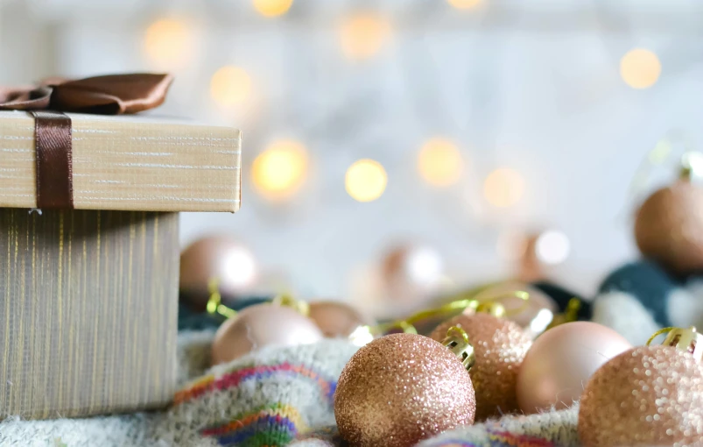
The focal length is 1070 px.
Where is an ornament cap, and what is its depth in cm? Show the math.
Pixel: (460, 346)
Edges: (449, 328), (472, 365)
Size in pixels = √((472 − 449)² + (365 − 328)²) = 44 px
Actual size ≈ 1.3 cm
Depth = focal length × actual size ÷ size in pixels = 1070 × 1.3 ÷ 44 = 31.6 cm
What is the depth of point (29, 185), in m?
0.304
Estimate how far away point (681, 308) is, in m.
0.418
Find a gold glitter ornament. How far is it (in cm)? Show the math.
Pixel: (492, 359)
Edges: (480, 312), (505, 413)
Size in pixels = √((505 − 480)² + (413 − 312)²) = 104 px
Actual size ≈ 3.3 cm
Depth = focal length × actual size ÷ size in pixels = 1070 × 3.3 ÷ 104 = 34.0 cm
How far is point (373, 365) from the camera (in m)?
0.298
